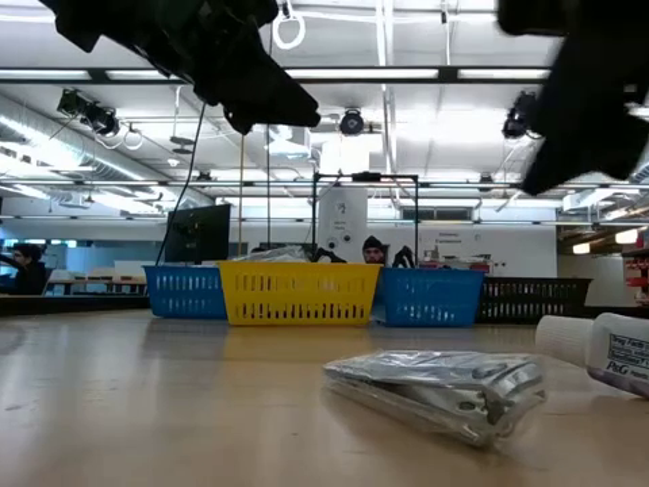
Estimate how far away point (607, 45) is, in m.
0.168
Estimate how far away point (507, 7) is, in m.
0.247
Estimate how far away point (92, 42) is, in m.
0.380
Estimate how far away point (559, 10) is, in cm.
23.7
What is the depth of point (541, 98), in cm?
17.1
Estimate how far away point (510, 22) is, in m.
0.254
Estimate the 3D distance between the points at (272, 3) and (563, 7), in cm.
26.4
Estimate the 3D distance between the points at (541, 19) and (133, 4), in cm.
30.4
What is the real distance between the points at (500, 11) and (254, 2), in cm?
22.6
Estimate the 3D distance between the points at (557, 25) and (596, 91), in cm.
10.3
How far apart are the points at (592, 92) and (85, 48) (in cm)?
41.1
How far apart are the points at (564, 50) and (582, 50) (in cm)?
0.6
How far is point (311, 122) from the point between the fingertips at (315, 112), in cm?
1.4
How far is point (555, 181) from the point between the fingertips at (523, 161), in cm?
3.1
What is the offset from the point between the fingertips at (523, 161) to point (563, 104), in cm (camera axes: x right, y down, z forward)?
0.7, -1.7, -2.5
